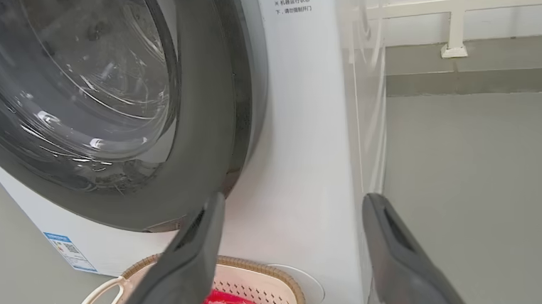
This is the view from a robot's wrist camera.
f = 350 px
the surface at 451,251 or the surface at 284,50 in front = The surface at 284,50
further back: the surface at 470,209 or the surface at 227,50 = The surface at 470,209
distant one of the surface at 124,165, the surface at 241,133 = The surface at 124,165
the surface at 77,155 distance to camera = 48 cm
